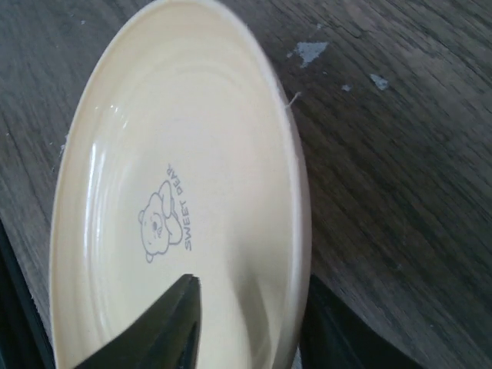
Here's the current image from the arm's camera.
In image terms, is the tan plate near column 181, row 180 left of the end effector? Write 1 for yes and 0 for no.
1
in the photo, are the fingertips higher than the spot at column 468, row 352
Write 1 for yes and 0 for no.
1
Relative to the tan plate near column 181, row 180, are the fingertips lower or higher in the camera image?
lower
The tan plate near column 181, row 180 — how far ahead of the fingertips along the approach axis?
around 5.7cm
